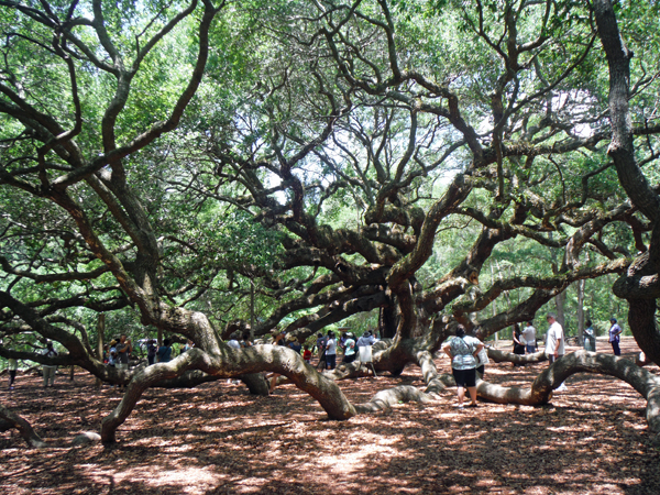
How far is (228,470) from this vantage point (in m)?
4.80

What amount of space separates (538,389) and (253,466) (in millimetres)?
4255

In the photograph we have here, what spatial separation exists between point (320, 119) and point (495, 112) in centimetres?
482

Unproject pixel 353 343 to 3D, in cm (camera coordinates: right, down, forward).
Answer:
(64, 259, 1219)

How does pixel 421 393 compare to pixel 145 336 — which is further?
pixel 145 336

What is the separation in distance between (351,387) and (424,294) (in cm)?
390

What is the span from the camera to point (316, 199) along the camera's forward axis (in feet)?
54.1

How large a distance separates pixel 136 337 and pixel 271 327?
10783 mm

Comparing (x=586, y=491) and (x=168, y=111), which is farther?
(x=168, y=111)

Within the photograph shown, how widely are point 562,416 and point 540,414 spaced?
29 centimetres

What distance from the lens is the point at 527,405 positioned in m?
6.92

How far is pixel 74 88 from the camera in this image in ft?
20.5

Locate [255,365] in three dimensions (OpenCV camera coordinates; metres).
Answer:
(-1.02, 1.62, 6.23)

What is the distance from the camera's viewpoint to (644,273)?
465cm

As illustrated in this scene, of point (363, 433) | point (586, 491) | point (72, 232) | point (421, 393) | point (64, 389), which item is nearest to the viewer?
point (586, 491)

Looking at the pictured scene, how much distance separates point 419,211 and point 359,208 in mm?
3964

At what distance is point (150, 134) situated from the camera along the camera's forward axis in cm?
641

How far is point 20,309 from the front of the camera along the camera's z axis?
8117 millimetres

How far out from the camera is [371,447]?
5.30 metres

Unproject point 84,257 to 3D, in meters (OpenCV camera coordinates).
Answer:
(-5.82, 0.25, 10.74)

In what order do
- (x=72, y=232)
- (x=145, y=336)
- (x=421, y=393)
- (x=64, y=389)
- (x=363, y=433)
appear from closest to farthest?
(x=363, y=433) < (x=421, y=393) < (x=72, y=232) < (x=64, y=389) < (x=145, y=336)

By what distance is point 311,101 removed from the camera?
12.8 m

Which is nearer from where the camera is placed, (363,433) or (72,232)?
(363,433)
